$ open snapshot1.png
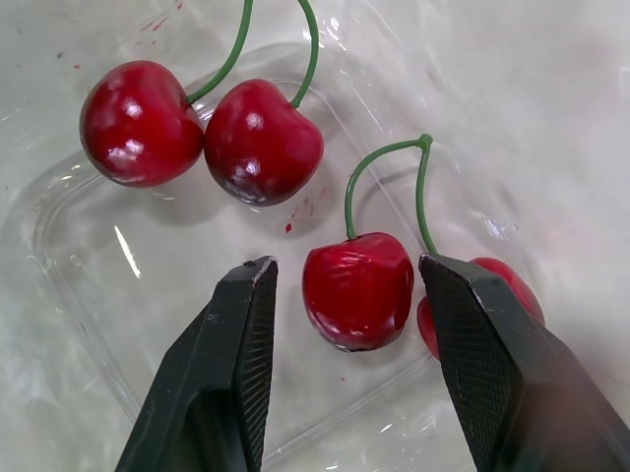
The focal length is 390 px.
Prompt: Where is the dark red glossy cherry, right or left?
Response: left

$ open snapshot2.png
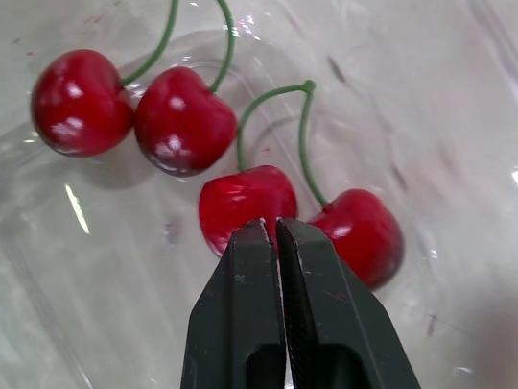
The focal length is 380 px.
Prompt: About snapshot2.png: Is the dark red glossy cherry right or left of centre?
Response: left

